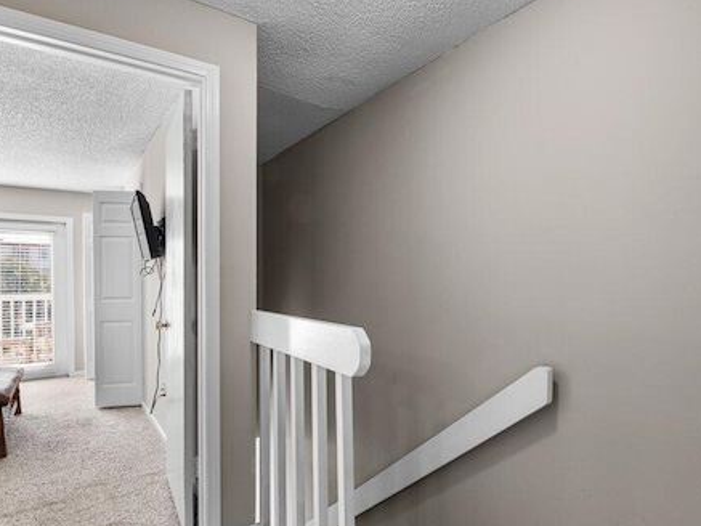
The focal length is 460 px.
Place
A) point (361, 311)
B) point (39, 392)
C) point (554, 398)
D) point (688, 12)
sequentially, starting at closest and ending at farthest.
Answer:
1. point (688, 12)
2. point (554, 398)
3. point (361, 311)
4. point (39, 392)

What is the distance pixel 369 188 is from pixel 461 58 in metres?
0.91

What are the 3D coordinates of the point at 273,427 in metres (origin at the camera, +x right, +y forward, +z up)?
(-0.29, 1.75, -0.64)

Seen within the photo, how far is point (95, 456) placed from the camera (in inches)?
120

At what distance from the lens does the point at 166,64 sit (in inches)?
70.5

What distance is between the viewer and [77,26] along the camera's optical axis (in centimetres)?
165

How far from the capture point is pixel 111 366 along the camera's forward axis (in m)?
4.41

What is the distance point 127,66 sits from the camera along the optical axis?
5.76 ft

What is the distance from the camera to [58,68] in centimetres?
262

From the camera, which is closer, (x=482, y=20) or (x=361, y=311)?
(x=482, y=20)

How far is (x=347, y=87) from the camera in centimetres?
266

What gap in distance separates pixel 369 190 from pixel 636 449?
6.32ft

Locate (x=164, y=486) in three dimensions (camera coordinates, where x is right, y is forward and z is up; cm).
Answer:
(-103, 254, -126)

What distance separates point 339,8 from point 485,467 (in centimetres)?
200

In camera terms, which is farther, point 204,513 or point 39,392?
point 39,392

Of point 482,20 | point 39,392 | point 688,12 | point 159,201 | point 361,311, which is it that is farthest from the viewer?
point 39,392

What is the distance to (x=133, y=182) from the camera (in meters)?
4.77

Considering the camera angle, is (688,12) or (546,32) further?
(546,32)

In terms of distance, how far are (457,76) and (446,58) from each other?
0.44 feet

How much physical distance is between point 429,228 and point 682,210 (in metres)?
1.15

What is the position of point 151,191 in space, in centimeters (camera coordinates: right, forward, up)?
(-159, 383, 56)

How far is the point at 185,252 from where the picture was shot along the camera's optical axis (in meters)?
1.97

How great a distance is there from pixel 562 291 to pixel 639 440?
56 centimetres
